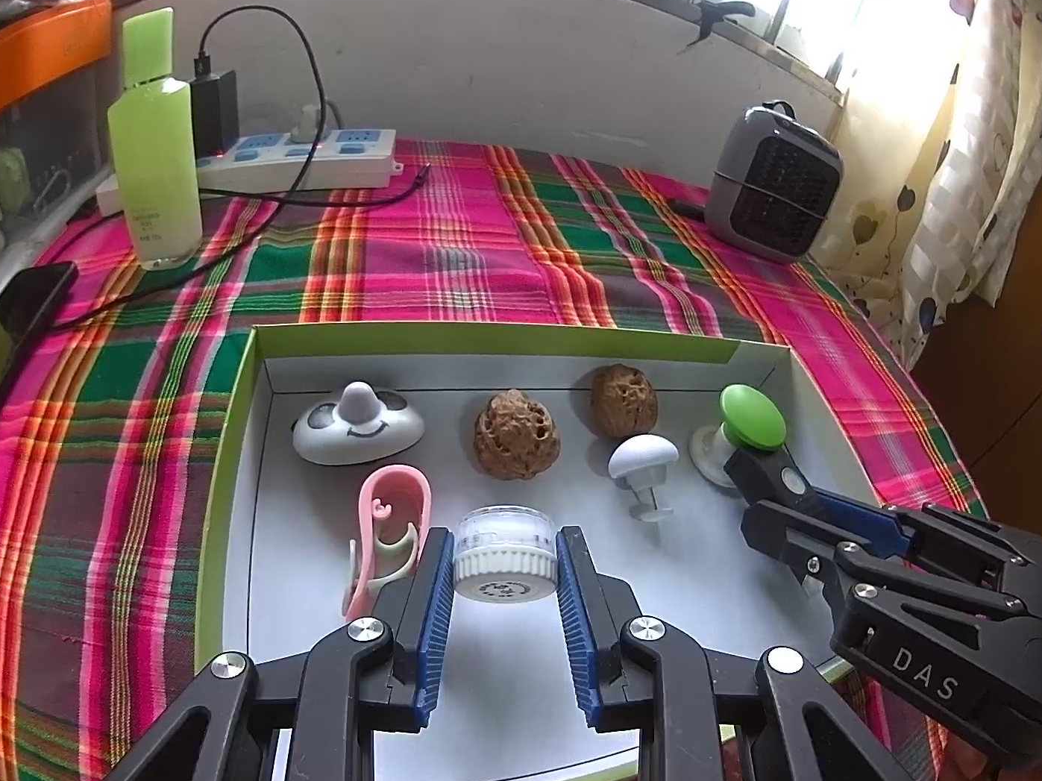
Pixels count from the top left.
<question>What width must the gripper clear to close on the small white round jar (millimeters)? A rough figure will do. Spell it out.</question>
<answer>Twenty-five millimetres</answer>
<question>distance from camera to the small grey heater (millimeters)? A rough figure will do. Spell it out.</question>
<answer>Two hundred ninety-four millimetres</answer>
<question>Need depth of the small white round jar from the camera. I need it in millimeters. A rough figure will do. Spell it out.</question>
<answer>One hundred five millimetres</answer>
<question>the depth at the pink holder (millimeters)? A rough figure will do. Spell it out.</question>
<answer>One hundred thirty-two millimetres</answer>
<question>Which object, the charger or the green bottle, has more distance to the camera?</question>
<answer>The charger</answer>
